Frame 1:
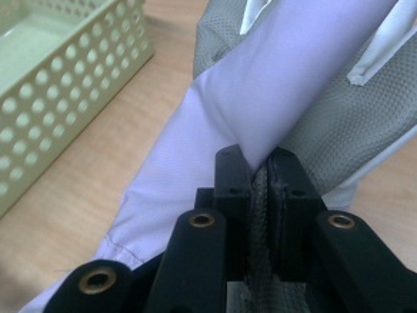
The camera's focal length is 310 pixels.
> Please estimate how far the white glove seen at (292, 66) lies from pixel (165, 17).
About 12.8 in
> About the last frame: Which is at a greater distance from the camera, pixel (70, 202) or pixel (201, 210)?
Pixel (70, 202)
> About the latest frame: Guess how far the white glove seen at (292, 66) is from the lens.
About 3.2 in
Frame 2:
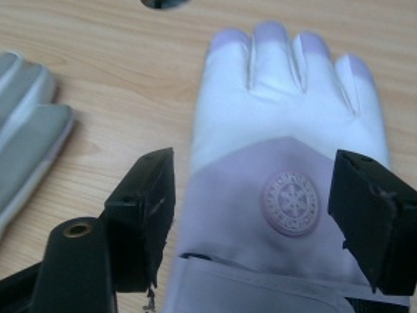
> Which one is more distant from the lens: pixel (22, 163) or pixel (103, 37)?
Pixel (103, 37)
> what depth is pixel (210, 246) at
About 5.3 in
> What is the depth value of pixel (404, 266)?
About 2.8 in
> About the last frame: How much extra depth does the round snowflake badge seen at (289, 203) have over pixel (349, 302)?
About 0.9 in
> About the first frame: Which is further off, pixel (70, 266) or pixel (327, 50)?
Pixel (70, 266)
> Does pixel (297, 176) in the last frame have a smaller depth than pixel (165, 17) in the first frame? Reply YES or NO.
YES
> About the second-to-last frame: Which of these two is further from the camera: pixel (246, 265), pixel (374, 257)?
Pixel (246, 265)
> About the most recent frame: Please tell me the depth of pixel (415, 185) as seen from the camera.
About 6.8 in
